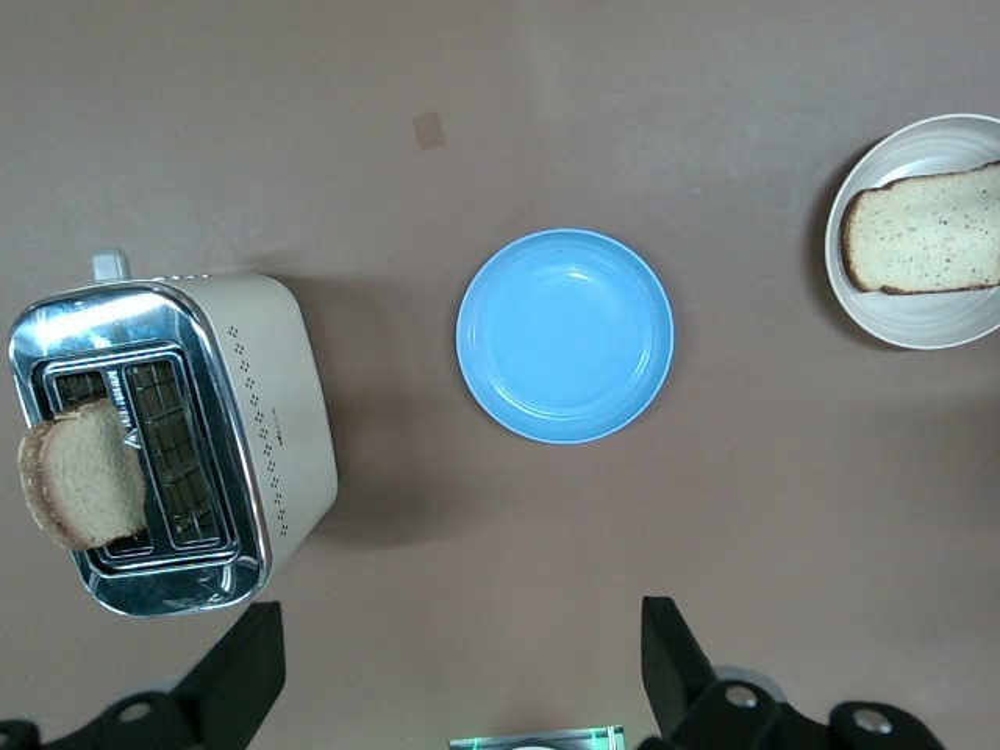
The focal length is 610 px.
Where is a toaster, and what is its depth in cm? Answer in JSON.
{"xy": [203, 363], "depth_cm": 41.5}
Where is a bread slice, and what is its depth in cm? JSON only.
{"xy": [917, 235], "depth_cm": 52.7}
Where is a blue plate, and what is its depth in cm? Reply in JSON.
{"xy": [564, 339], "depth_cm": 57.3}
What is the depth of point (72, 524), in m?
0.41
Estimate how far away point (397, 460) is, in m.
0.61
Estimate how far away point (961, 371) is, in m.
0.57
